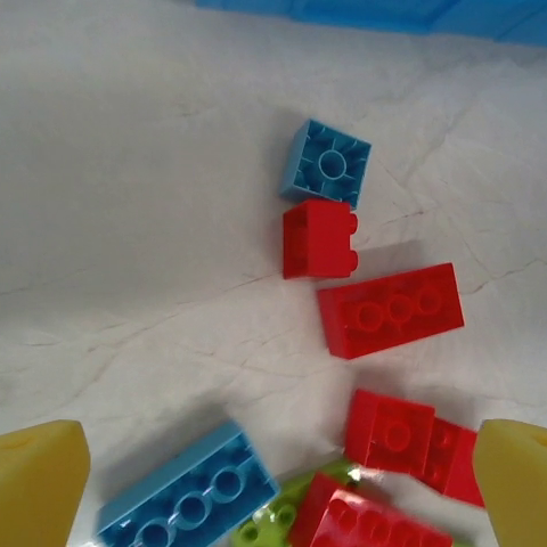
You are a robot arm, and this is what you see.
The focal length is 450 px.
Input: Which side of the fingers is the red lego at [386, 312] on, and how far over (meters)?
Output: Right 0.049 meters.
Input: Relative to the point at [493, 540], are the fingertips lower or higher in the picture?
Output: Higher.
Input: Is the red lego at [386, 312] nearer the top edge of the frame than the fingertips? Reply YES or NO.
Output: YES.
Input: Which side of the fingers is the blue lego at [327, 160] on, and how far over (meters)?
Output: Right 0.022 meters.
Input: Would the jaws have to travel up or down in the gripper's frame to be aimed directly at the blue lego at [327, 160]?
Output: Up.
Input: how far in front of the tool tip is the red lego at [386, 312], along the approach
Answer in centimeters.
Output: 10.5 centimeters.
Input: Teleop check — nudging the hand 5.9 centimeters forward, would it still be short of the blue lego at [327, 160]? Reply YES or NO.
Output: YES.
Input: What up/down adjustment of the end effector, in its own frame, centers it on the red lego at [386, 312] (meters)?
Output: Down 0.031 meters.
